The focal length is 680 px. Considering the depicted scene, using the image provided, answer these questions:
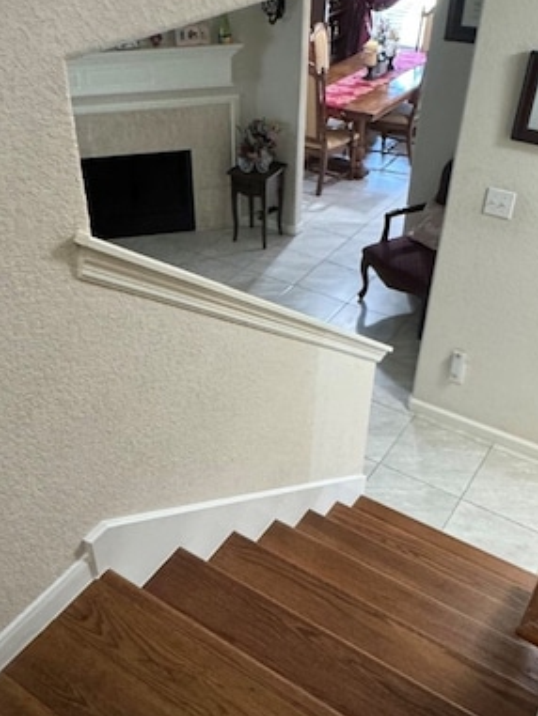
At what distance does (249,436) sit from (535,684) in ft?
3.59

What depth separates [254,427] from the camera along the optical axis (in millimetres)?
2099

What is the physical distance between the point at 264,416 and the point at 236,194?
3.68 metres

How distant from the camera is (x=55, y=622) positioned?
5.14 ft

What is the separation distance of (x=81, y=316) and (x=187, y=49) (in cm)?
418

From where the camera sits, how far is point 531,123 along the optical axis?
9.31ft

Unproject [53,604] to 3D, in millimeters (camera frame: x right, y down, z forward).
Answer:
(-507, 579, 1558)

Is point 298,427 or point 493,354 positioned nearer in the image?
point 298,427

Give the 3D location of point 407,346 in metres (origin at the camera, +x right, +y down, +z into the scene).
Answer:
(0.87, -0.07, 4.44)

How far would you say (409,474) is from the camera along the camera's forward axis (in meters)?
3.51

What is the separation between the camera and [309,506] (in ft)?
9.20

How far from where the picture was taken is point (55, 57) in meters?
1.04

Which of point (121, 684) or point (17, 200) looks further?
point (121, 684)

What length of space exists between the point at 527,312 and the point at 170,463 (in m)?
2.12

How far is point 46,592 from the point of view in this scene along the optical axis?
1.53 metres

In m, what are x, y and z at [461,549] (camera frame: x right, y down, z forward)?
(0.77, 0.78, 2.77)

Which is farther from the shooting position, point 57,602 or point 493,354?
point 493,354

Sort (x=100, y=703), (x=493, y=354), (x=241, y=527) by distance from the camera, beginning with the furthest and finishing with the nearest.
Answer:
(x=493, y=354)
(x=241, y=527)
(x=100, y=703)

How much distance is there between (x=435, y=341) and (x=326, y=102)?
3.56m

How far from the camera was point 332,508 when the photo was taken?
2950 mm

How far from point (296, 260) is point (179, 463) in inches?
148

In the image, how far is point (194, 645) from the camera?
62.5 inches

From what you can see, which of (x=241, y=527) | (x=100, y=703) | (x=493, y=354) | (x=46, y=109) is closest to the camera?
(x=46, y=109)
